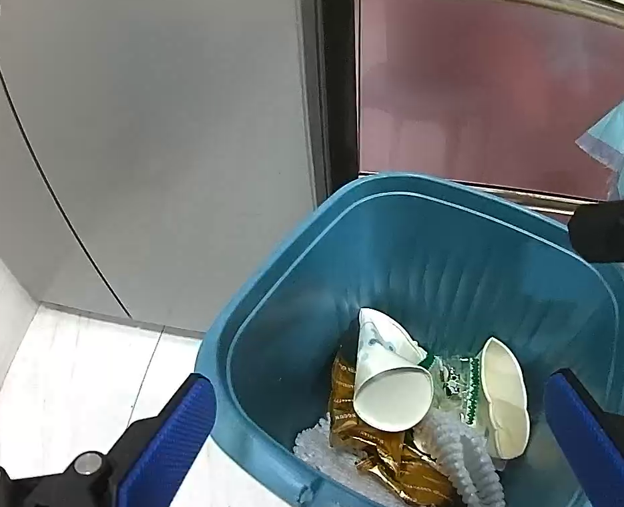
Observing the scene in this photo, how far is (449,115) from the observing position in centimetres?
51.0

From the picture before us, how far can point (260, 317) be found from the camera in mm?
214

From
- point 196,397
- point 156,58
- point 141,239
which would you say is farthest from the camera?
point 141,239

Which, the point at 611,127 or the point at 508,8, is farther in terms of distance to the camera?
the point at 508,8

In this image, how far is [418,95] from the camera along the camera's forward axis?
502 millimetres

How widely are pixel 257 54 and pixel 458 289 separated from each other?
1.086 feet

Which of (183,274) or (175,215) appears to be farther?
(183,274)

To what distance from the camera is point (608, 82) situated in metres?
0.398

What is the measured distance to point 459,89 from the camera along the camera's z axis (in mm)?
478

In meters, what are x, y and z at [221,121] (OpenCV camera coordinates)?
(-0.118, -0.164, 0.494)

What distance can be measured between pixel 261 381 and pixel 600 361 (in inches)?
7.62

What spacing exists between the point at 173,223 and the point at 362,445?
0.506 meters

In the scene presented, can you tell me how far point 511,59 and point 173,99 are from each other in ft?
1.390

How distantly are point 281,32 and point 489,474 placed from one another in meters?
0.439

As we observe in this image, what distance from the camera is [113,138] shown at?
54.1 cm

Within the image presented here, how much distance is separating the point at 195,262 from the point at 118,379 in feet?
1.433

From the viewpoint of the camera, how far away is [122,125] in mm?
521

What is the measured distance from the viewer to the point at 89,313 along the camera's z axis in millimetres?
1038

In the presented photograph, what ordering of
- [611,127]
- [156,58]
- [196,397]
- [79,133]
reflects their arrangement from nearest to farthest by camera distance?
[196,397]
[611,127]
[156,58]
[79,133]

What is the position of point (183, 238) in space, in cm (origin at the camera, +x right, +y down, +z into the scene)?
(-21.8, -2.5, 67.5)

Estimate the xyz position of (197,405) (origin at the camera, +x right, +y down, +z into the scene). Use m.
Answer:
(-0.032, 0.040, 0.103)

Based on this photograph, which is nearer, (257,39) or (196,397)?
(196,397)

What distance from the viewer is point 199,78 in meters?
0.452
